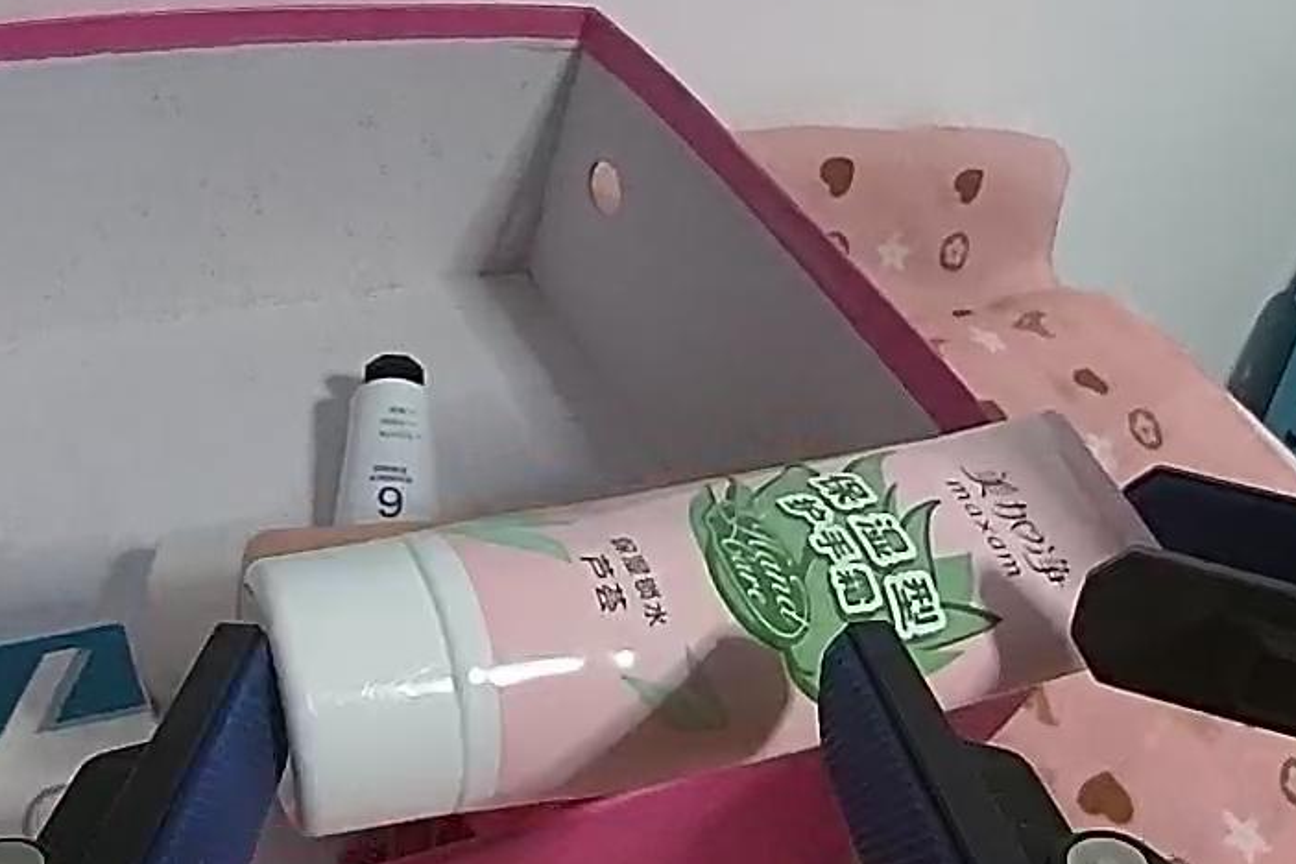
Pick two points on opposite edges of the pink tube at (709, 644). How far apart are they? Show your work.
True size ≈ 3.6 cm
Endpoints: (679, 486), (733, 769)
Size in the image = √((733 - 679)² + (769 - 486)²) = 288 px
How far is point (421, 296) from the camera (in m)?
0.389
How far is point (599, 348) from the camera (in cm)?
37.3
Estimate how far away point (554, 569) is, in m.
0.127
